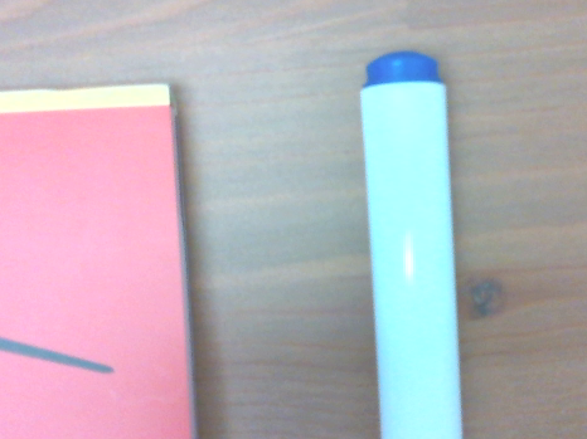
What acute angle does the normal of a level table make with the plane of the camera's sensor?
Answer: 87°
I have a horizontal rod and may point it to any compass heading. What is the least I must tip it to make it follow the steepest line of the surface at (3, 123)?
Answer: 3°
